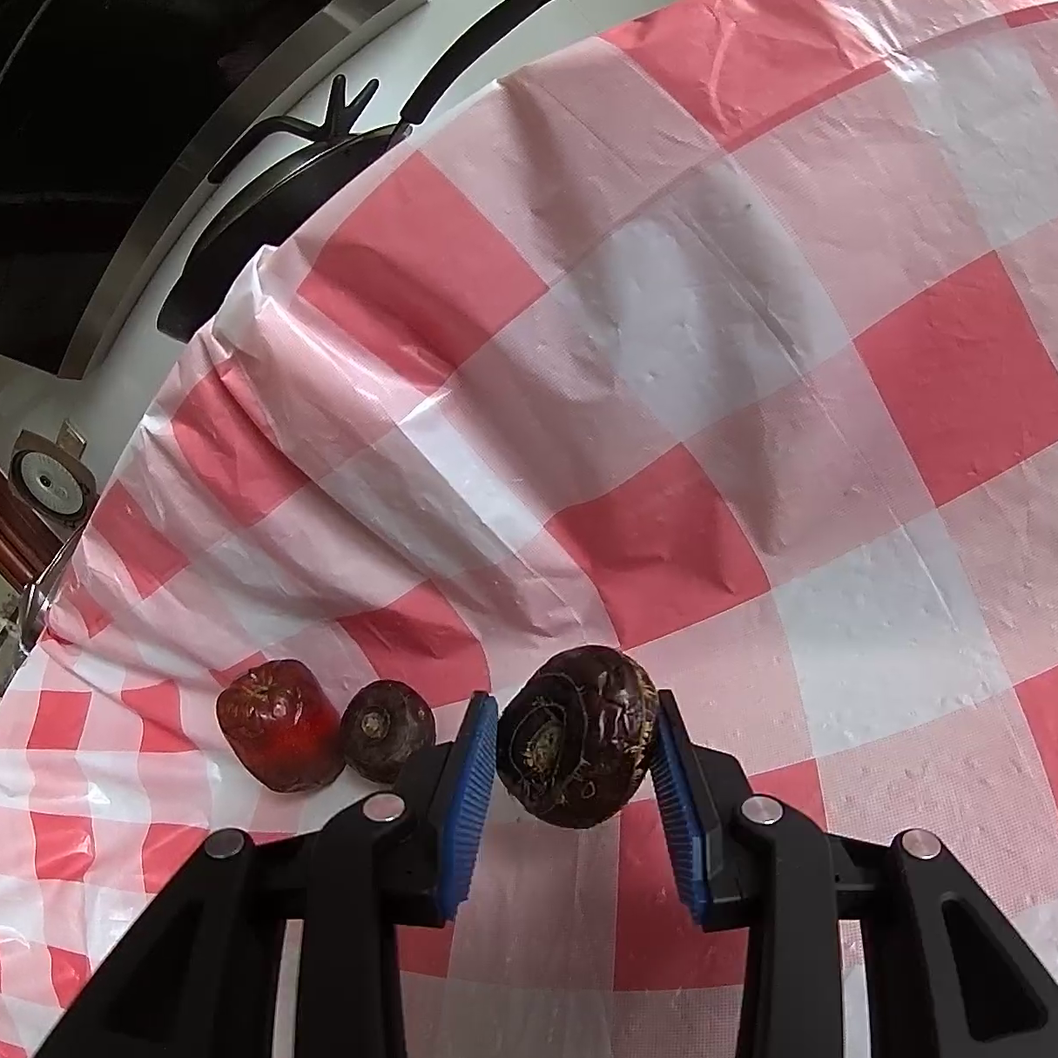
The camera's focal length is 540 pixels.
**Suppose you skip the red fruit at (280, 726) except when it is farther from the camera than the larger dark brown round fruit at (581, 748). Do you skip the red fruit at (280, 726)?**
No.

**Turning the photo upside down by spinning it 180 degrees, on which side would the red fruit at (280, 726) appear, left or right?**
Right.

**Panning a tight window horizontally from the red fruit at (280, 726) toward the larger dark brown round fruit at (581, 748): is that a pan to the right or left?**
Right.

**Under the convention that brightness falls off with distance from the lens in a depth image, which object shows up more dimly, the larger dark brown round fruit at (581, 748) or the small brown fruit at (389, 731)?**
The small brown fruit.

